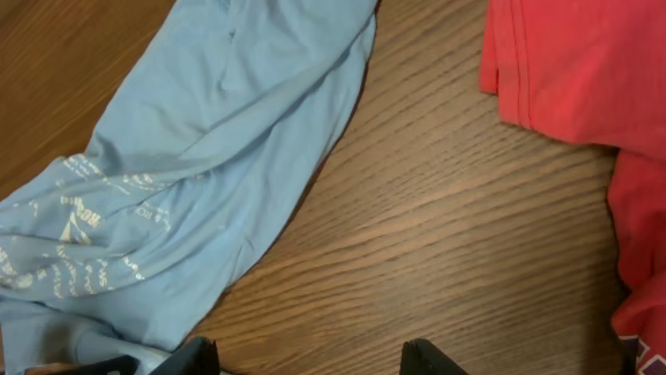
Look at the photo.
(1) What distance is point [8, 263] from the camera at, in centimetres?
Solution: Roughly 40.3 centimetres.
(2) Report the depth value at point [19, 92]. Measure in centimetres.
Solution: It's about 46.0 centimetres away.
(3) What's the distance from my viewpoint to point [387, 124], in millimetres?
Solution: Roughly 327 millimetres.
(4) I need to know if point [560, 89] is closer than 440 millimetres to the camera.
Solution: Yes
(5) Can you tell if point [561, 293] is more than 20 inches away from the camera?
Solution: No
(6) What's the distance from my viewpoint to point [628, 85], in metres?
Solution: The camera is 0.252 metres from point [628, 85].
